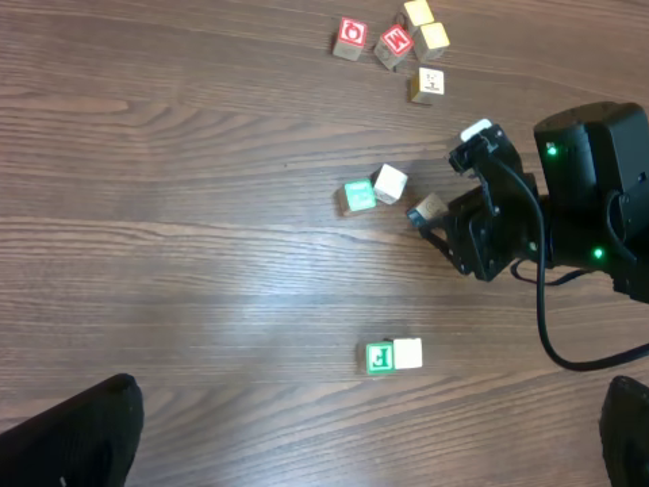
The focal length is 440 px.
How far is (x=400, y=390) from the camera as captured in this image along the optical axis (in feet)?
1.548

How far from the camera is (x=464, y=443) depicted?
1.568 feet

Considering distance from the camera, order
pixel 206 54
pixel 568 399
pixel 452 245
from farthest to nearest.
pixel 568 399 > pixel 206 54 > pixel 452 245

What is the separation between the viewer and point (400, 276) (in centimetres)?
49.0

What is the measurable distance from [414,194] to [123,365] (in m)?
0.348

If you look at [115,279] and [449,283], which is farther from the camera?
[449,283]

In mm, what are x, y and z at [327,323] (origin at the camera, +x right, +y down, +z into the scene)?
(5, 85, 466)

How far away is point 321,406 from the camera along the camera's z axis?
45.3cm

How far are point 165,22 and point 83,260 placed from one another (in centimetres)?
26.0

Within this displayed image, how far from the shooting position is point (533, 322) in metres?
0.517

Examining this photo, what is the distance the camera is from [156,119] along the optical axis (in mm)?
460

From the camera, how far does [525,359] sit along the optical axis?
508mm

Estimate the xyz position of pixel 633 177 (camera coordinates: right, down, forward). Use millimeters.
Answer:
(207, -44, 274)

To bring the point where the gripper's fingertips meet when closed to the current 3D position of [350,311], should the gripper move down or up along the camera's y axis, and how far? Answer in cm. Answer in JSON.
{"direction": "down", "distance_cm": 4.0}

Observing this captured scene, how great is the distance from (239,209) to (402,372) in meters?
0.247

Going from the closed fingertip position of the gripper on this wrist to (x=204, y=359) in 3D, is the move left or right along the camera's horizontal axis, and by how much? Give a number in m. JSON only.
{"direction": "left", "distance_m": 0.122}

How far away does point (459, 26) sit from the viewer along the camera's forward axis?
556 mm

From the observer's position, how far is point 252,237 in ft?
1.519

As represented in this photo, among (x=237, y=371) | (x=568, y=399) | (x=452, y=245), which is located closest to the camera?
(x=452, y=245)

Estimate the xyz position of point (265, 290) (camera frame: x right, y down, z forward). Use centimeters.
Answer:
(-5.9, 4.8, 45.8)

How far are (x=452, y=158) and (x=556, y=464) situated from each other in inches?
15.47

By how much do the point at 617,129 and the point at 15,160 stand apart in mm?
499

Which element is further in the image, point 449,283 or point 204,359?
point 449,283

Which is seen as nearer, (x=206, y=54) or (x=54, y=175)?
(x=54, y=175)

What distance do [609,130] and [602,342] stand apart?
0.379m

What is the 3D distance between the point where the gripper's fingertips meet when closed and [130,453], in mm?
49

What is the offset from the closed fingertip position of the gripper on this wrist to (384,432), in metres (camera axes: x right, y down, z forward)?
(0.057, 0.167, 0.367)
